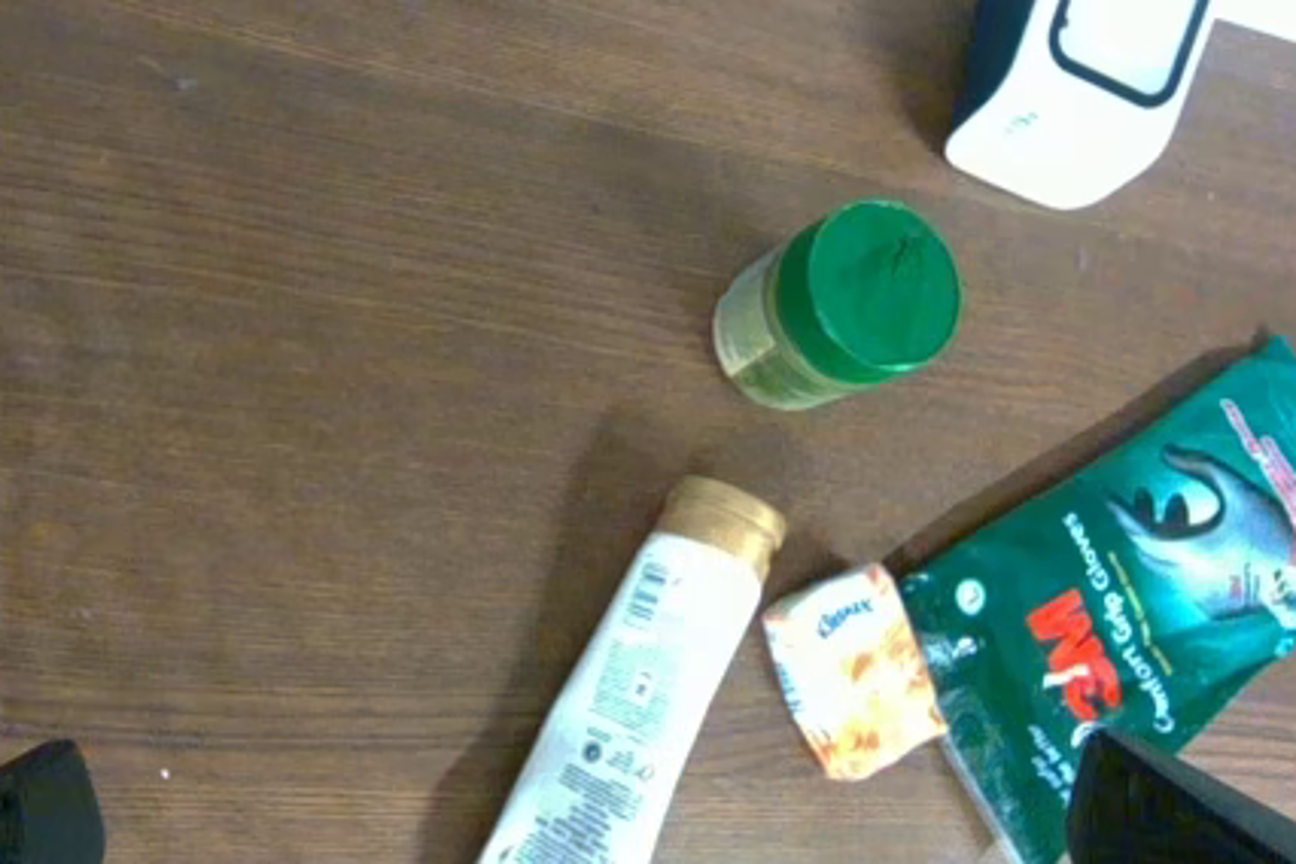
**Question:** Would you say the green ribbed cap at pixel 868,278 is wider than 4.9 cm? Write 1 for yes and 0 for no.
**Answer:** 1

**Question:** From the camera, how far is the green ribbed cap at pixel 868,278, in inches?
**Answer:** It's 14.2 in away.

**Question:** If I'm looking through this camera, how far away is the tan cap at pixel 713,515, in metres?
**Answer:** 0.372 m, roughly.

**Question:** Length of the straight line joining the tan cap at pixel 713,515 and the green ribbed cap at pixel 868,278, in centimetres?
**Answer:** Close to 10.4 cm.

